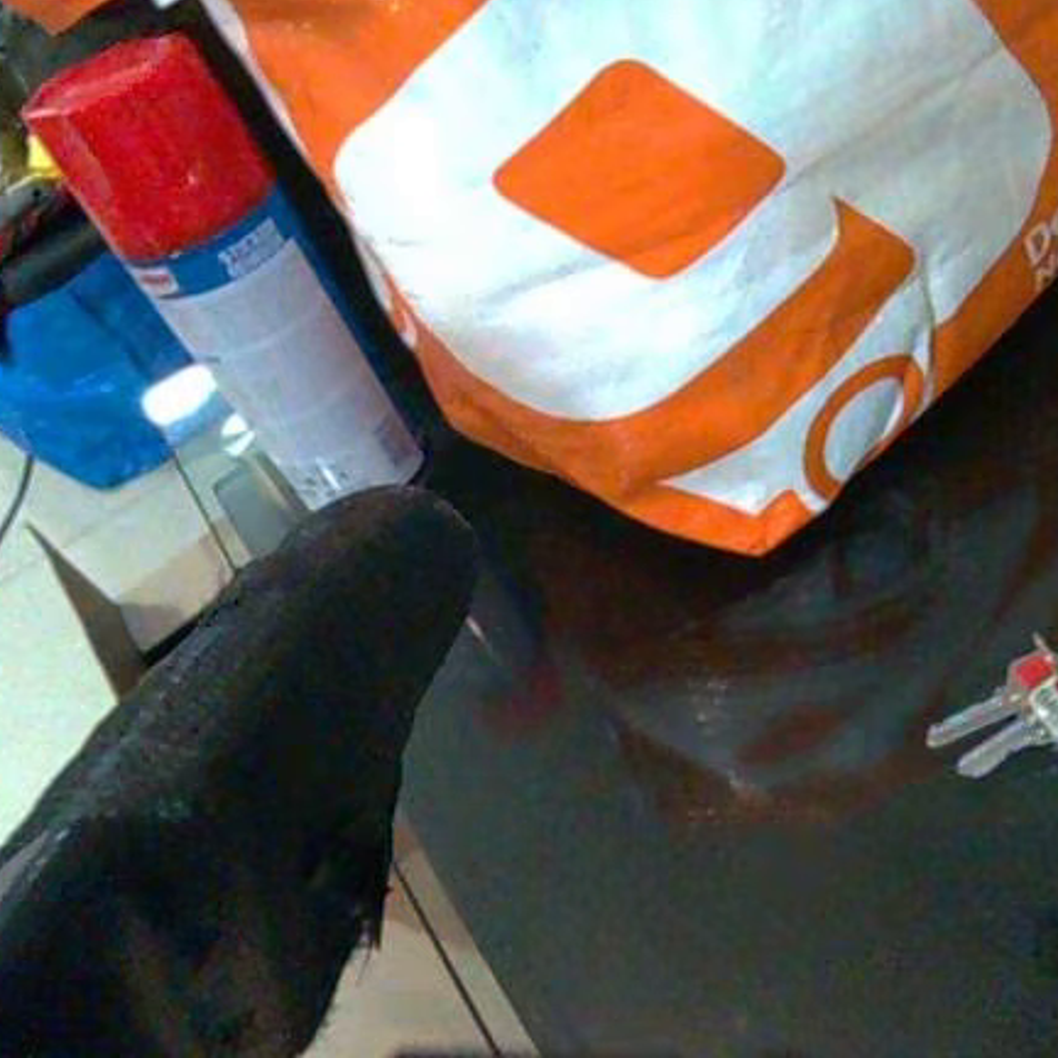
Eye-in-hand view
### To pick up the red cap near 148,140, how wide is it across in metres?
0.060 metres.

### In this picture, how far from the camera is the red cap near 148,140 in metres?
0.318 metres.

